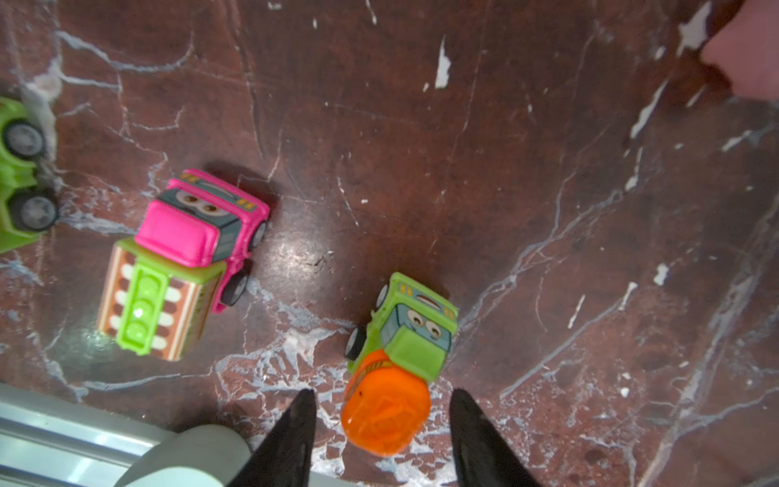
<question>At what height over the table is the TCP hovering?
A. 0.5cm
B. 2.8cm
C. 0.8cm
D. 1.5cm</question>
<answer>B.</answer>
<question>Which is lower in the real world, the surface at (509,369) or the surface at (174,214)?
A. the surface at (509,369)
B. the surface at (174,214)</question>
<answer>A.</answer>
